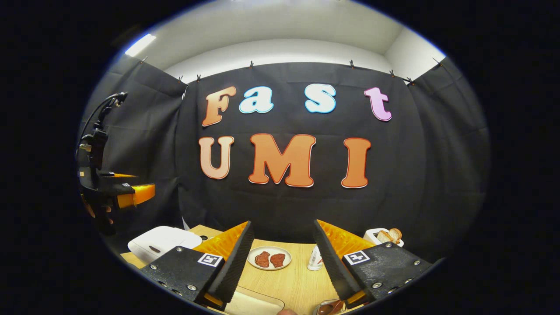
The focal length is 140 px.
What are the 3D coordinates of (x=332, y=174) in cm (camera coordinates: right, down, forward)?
(27.9, 8.7, 71.9)

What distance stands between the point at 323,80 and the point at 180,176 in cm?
133.2

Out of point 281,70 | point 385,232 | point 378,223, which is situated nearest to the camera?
point 385,232

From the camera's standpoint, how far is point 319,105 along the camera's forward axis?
75.0cm

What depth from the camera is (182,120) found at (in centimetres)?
91.8

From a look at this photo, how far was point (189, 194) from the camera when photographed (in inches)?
35.10

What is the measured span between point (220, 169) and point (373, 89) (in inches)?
47.32

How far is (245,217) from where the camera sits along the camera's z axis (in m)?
0.799

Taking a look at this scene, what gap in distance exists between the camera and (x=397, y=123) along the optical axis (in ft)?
2.155

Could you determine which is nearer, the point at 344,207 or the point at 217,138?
the point at 344,207

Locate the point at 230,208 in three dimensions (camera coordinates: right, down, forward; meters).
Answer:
(-0.327, 0.348, 0.821)

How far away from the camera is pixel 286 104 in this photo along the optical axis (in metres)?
0.782

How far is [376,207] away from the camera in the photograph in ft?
2.170

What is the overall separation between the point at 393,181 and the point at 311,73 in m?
0.961

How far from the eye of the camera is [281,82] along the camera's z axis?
797 mm

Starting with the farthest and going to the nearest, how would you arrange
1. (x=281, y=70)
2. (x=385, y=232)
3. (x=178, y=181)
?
(x=178, y=181) > (x=281, y=70) > (x=385, y=232)

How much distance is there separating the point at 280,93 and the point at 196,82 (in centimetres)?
83.7

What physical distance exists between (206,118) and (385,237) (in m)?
1.289

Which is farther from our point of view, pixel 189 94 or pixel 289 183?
pixel 189 94

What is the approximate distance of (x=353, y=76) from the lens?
0.722m

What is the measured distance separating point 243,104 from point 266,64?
1.440ft

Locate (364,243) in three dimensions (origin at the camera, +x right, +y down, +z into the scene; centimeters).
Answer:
(6.6, 7.5, 7.8)
